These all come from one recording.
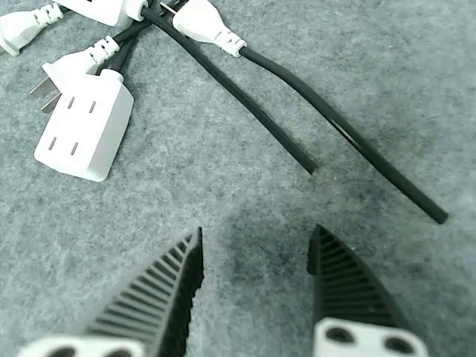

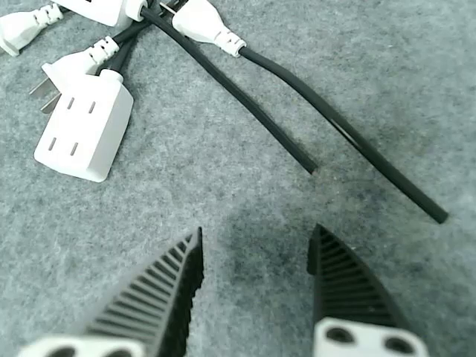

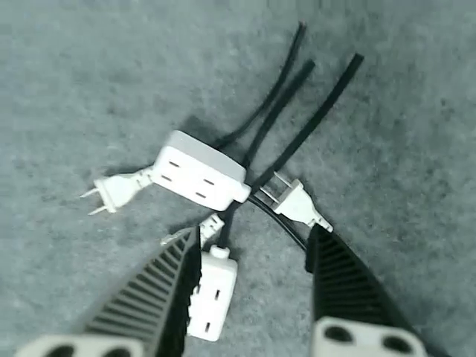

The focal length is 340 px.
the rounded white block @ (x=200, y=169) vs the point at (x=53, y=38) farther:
The point at (x=53, y=38).
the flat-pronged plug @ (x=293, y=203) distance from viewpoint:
214 mm.
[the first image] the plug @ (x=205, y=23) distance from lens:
175 mm.
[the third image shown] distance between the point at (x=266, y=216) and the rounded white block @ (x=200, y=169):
58 mm.
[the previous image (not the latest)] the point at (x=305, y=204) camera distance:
150 mm.
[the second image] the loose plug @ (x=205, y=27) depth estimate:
175 mm.
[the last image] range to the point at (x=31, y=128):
229 mm.
